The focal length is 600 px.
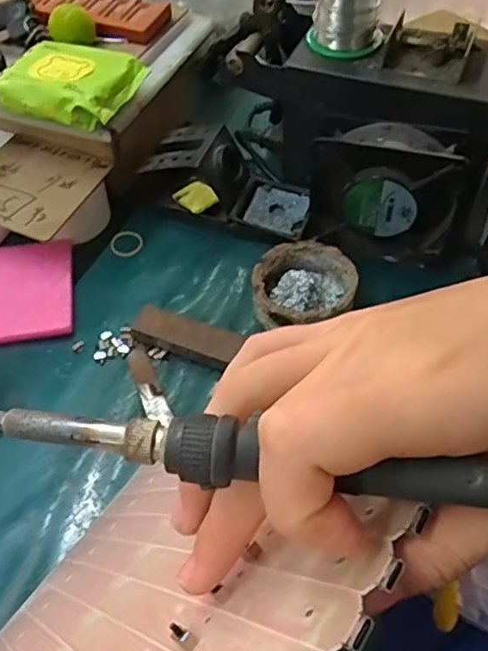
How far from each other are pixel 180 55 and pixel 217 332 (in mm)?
318

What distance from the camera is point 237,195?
570 millimetres

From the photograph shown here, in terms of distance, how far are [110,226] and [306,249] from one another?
0.655 ft

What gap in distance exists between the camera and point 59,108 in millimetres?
508

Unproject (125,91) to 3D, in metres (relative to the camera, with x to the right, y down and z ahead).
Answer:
(-0.108, -0.213, 0.535)

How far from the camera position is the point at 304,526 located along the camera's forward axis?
150mm

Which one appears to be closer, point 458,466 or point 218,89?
point 458,466

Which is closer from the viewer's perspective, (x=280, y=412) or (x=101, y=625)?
(x=280, y=412)

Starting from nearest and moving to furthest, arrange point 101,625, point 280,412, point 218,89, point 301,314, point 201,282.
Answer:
point 280,412 < point 101,625 < point 301,314 < point 201,282 < point 218,89

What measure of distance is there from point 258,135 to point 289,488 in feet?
1.735

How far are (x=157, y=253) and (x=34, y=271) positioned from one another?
11.3cm

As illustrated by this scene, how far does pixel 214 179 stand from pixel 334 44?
0.160 metres

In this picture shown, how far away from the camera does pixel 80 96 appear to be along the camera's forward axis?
0.503 meters

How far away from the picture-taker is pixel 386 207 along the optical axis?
507mm

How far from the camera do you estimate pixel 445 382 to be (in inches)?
6.12

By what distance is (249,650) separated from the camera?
168 millimetres

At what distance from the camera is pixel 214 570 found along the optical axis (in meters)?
0.189

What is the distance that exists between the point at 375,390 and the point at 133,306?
1.277 feet

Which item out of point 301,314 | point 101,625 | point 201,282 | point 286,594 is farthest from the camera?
point 201,282

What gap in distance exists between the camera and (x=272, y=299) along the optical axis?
505mm

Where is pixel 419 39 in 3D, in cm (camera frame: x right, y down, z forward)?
(15.1, -24.6, 51.0)

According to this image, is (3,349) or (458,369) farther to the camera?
(3,349)

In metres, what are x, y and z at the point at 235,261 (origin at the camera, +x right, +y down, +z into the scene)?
(-0.008, -0.059, 0.547)
